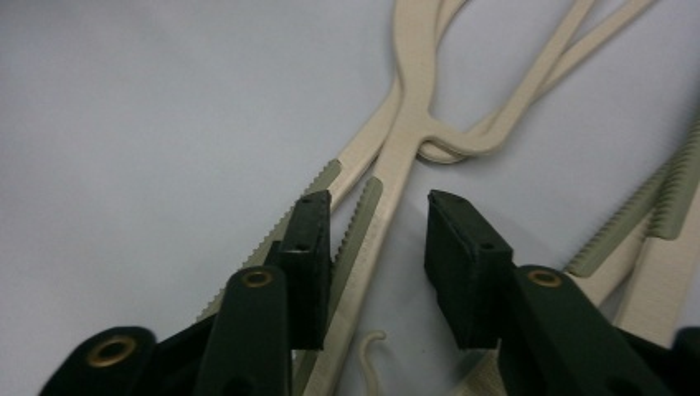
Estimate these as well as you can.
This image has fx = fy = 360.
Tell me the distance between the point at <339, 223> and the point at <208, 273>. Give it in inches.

1.7 in

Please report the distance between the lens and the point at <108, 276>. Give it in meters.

0.115 m

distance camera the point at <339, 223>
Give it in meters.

0.115 m

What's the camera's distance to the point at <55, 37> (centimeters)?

16.3 cm

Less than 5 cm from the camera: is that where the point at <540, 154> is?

no

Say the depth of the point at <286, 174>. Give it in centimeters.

12.4 cm

